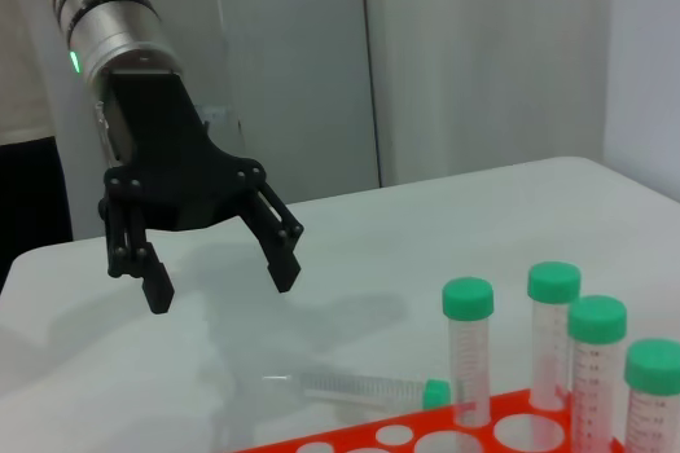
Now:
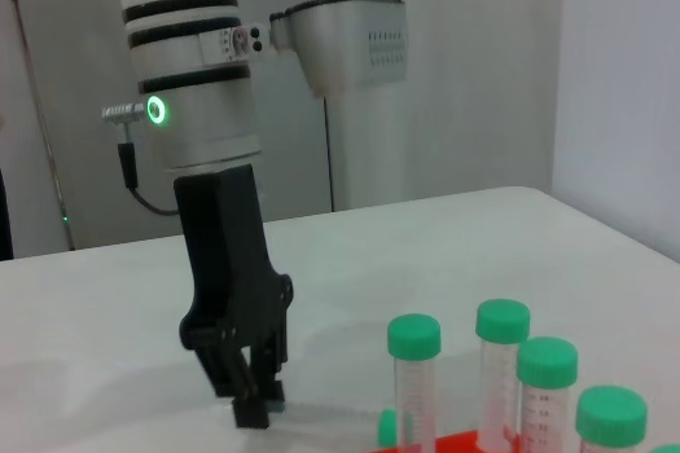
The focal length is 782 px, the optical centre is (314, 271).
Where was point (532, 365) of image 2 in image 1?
[583, 321]
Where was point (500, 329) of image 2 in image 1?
[551, 290]
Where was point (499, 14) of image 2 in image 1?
out of view
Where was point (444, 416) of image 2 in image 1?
[497, 381]
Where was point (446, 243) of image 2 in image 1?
[495, 215]
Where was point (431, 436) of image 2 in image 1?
[486, 394]
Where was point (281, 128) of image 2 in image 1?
[327, 106]
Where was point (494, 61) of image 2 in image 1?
[541, 30]
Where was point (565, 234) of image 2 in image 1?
[616, 203]
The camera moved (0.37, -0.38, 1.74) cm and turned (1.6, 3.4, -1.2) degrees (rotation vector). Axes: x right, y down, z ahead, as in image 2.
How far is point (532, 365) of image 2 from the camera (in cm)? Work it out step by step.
In image 1: (583, 321)
Lens distortion: small
With the camera's turn undone = (583, 321) rotated by (-1.6, -3.4, 1.2) degrees = (531, 347)
Disparity in y = 347 - 365 = -18 px
Pixels from centre = 347 - 271 = 76 px
Depth = (focal length * move down - pixels from centre * move ahead) / disparity = (782 * (-0.38) - 76 * 1.74) / (-18) = (-297.16 - 132.24) / (-18) = -429.4 / (-18) = 23.9 cm
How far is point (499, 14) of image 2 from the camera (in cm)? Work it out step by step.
In image 1: out of view, so can't triangulate
Depth ~ 105.8 cm
